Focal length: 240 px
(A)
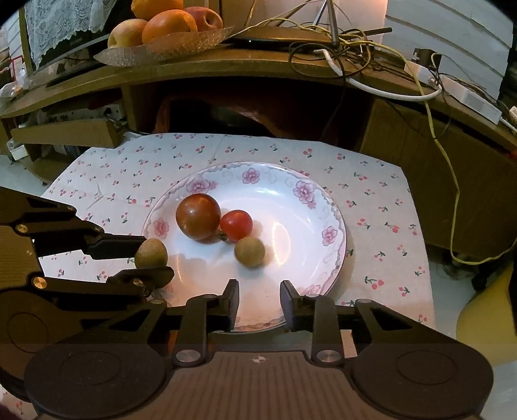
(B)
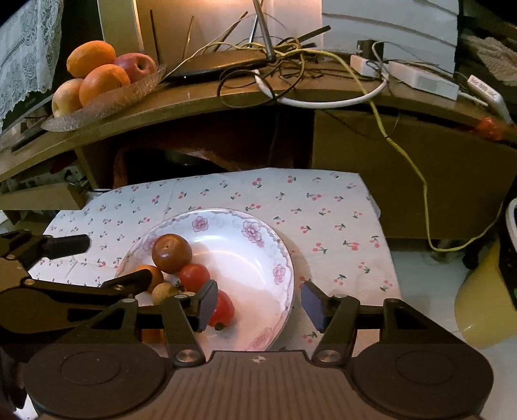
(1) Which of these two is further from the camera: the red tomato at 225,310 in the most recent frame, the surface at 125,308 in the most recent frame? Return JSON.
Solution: {"estimate": "red tomato at 225,310 in the most recent frame"}
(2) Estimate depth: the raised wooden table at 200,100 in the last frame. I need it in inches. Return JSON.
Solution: {"estimate_in": 10.5}
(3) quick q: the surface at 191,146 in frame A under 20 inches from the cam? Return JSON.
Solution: {"estimate": true}
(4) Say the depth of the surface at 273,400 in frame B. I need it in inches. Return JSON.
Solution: {"estimate_in": 1.6}
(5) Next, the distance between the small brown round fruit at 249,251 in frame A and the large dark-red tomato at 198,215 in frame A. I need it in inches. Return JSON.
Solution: {"estimate_in": 2.2}
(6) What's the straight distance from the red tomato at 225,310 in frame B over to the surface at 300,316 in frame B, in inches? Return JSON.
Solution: {"estimate_in": 2.7}
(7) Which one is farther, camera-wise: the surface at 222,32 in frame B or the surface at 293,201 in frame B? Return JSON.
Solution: {"estimate": "surface at 222,32 in frame B"}
